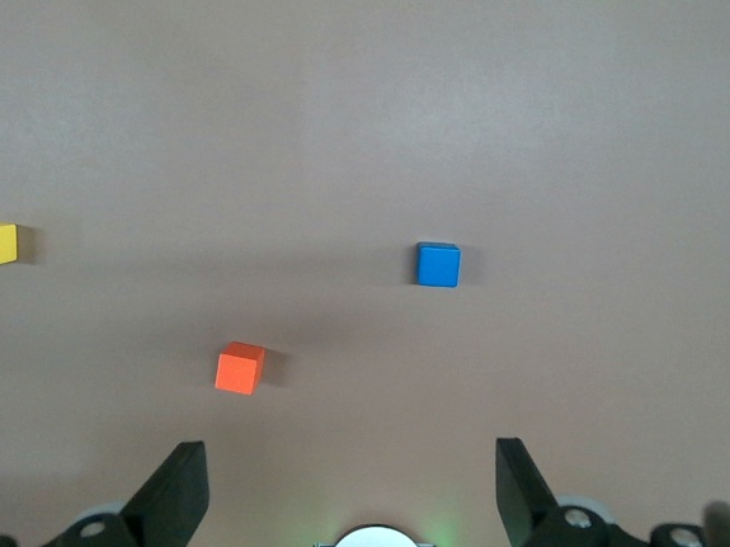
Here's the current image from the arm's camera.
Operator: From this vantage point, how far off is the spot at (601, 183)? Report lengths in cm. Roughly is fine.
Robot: It's 63 cm away.
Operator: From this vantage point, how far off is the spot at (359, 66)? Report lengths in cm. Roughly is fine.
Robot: It's 61 cm away.
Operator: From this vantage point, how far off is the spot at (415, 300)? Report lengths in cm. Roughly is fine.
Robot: It's 67 cm away.
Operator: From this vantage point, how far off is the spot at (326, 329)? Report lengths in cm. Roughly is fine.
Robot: It's 68 cm away.
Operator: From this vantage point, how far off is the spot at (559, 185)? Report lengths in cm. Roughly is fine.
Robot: It's 63 cm away.
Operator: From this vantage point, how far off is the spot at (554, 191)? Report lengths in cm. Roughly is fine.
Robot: It's 63 cm away.
